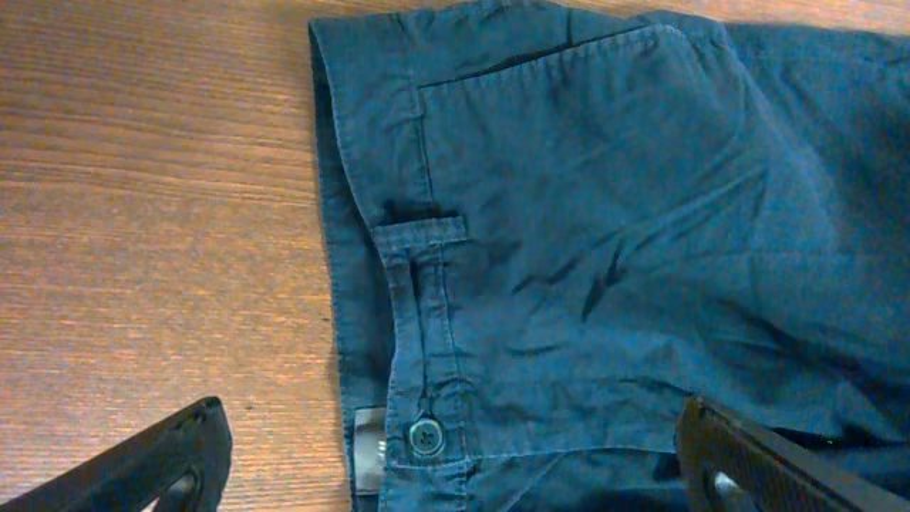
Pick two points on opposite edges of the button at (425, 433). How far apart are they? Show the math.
Real size ≈ 1.7 cm
Edges: (425, 418), (425, 455)
Size in pixels = 455 − 418 = 37 px
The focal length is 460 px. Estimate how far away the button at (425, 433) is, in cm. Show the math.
Distance = focal length × real size ÷ size in pixels = 460 × 1.7 ÷ 37 = 21.1 cm
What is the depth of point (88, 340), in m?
0.203
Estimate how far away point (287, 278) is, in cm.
22.2
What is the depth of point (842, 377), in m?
0.256
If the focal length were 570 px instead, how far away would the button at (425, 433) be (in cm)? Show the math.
Distance = focal length × real size ÷ size in pixels = 570 × 1.7 ÷ 37 = 26.2 cm
